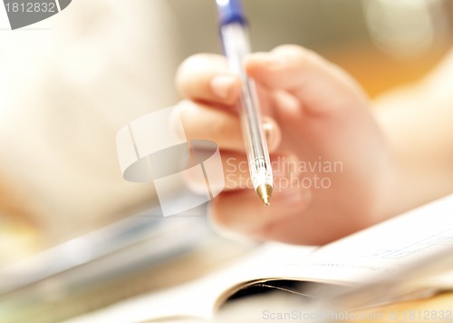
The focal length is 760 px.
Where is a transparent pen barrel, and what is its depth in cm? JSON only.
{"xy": [248, 105], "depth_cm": 30.9}
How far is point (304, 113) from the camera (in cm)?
36.9
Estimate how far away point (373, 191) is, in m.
0.375
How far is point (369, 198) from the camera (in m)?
0.372
